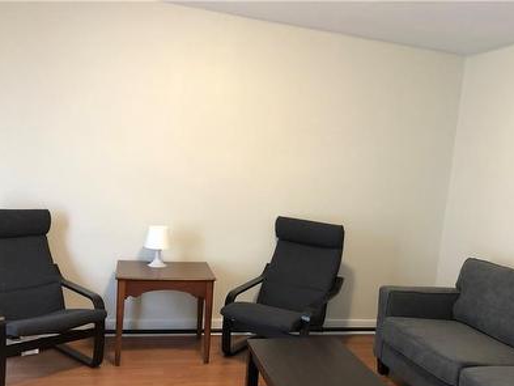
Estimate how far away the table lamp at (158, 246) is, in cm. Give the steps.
Opposite edges: (156, 225), (156, 267)
Actual size ≈ 30.6 cm
Size in the image = 267 − 225 = 42 px
Focal length ≈ 520 px
Distance = focal length × actual size / size in the image = 520 × 30.6 / 42 = 378.9 cm
